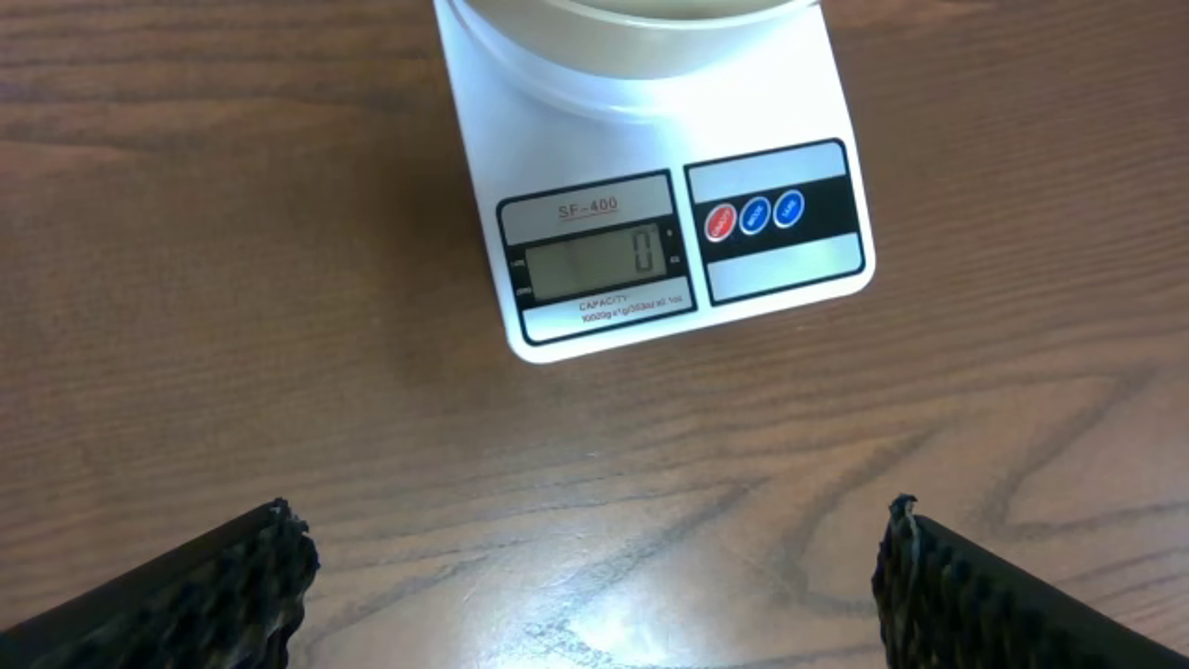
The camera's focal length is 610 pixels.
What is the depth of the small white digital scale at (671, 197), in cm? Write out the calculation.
Physical span ≈ 14.9 cm
Opposite edges: (475, 185), (843, 105)
Span in the image = √((843 - 475)² + (185 - 105)²) = 377 px
Depth = focal length × physical span / span in the image = 610 × 14.9 / 377 = 24.1 cm
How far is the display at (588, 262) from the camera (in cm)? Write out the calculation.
Physical span ≈ 5.0 cm
Opposite edges: (529, 275), (660, 248)
Span in the image = √((660 - 529)² + (275 - 248)²) = 134 px
Depth = focal length × physical span / span in the image = 610 × 5.0 / 134 = 22.8 cm
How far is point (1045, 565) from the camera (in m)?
0.256
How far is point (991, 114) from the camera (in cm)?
27.3
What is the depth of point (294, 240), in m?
0.232
